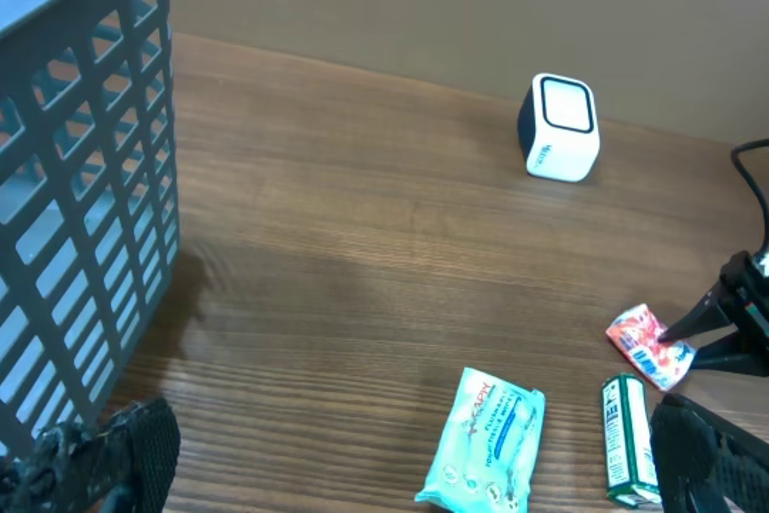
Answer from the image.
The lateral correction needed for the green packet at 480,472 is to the right.
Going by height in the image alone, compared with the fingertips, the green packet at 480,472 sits lower.
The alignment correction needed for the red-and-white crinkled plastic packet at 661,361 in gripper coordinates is 22.3 cm right and 19.8 cm down.
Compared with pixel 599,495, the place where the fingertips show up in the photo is higher.
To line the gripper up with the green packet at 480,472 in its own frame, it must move 19.6 cm down.
